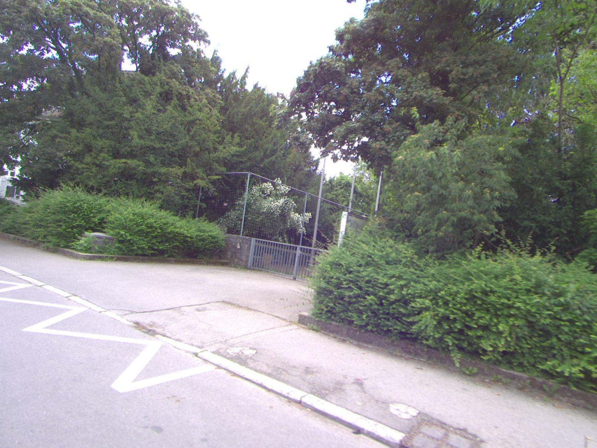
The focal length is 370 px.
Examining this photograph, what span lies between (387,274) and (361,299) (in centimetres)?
66

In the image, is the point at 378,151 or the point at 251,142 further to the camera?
the point at 251,142

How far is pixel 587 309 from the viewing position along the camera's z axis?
3.91 m

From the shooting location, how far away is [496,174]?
517 cm

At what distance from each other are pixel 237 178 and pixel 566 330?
51.2 feet

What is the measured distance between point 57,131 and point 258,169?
868cm

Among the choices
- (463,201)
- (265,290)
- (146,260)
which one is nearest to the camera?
(463,201)

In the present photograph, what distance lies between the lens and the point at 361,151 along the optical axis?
7564mm

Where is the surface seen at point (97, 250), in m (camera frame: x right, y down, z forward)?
(-5.54, 0.72, 10.57)

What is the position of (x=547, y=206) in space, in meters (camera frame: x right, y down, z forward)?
(4.45, -0.30, 6.29)

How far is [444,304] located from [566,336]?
1.35 m

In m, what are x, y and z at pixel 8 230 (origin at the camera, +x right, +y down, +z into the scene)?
(-9.53, 0.22, 12.80)

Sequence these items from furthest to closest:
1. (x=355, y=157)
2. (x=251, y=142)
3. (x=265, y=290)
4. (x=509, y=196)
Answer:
(x=251, y=142) → (x=265, y=290) → (x=355, y=157) → (x=509, y=196)

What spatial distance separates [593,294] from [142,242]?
10.8 meters

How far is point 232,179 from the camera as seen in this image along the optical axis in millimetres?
17818

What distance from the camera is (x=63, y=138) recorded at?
42.5 ft

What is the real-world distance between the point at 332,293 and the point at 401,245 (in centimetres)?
139

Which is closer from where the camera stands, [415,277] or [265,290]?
[415,277]

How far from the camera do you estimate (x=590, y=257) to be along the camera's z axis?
5572 millimetres

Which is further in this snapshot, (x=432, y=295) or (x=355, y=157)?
(x=355, y=157)

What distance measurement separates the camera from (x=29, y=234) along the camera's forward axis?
38.3 ft

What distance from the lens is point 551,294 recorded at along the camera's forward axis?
4012 millimetres

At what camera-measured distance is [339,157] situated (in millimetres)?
6975
